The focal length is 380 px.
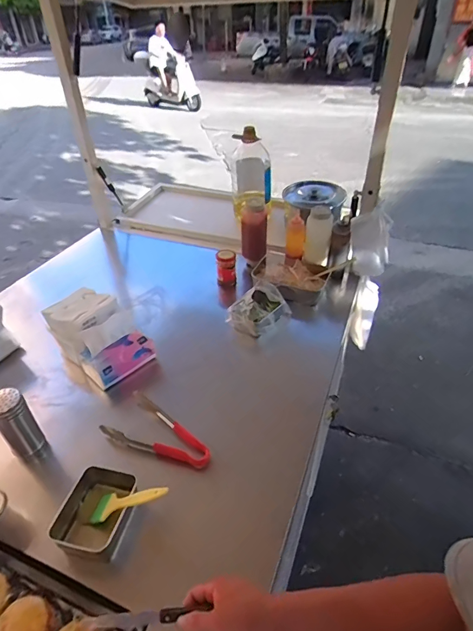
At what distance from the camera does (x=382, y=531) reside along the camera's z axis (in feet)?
4.873

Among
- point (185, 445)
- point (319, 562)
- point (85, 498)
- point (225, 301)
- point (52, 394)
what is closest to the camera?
point (85, 498)

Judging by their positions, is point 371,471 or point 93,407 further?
point 371,471

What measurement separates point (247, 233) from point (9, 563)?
3.239 feet

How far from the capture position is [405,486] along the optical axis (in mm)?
1626

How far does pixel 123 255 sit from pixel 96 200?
10.60 inches

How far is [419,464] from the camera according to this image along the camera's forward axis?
1.682m

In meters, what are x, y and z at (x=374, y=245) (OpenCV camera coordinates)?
(0.404, -0.206, 1.130)

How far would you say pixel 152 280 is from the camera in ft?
5.676

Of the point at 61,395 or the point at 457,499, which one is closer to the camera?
the point at 61,395

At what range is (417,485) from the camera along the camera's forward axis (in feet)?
5.321

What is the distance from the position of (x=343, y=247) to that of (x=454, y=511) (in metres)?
1.186

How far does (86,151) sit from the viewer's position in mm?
1378

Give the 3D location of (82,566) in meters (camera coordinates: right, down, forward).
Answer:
(-0.266, 0.435, 0.666)

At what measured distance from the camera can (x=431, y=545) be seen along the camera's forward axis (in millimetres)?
1437

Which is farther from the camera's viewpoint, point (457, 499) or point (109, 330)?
point (457, 499)

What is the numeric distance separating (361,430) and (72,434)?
4.478ft

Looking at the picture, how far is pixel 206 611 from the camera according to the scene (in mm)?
497

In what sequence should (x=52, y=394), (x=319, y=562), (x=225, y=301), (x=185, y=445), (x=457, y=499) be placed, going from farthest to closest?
(x=457, y=499), (x=319, y=562), (x=225, y=301), (x=52, y=394), (x=185, y=445)

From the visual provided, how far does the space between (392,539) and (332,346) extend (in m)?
0.839

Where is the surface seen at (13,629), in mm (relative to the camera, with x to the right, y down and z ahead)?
(-307, 433, 531)

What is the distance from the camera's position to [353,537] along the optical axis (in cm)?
144.2

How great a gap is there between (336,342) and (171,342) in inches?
20.04
